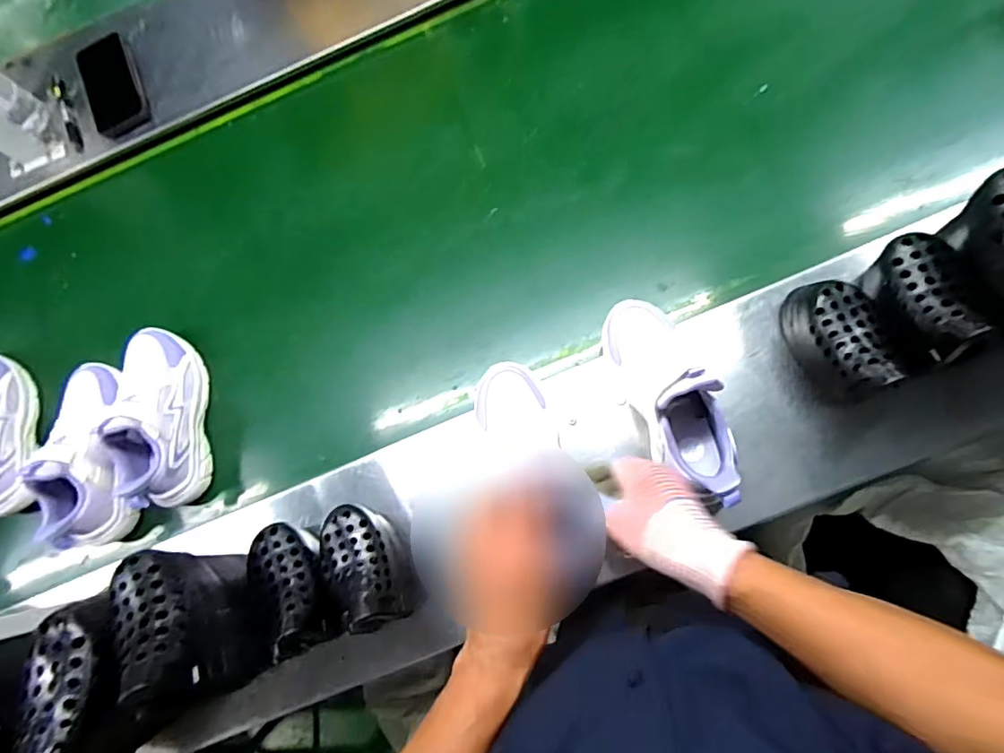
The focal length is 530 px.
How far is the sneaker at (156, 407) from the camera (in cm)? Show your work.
Edge pixels: (151, 327), (160, 507)
True size parallel to the image plane ~ 22.6 cm
Size in the image = sqrt((160 - 151)**2 + (507 - 327)**2) = 180 px
Distance = focal length * true size / size in the image = 530 * 22.6 / 180 = 66.5 cm
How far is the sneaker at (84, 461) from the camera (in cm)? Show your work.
Edge pixels: (77, 368), (102, 545)
True size parallel to the image plane ~ 22.5 cm
Size in the image = sqrt((102 - 77)**2 + (545 - 368)**2) = 179 px
Distance = focal length * true size / size in the image = 530 * 22.5 / 179 = 66.6 cm
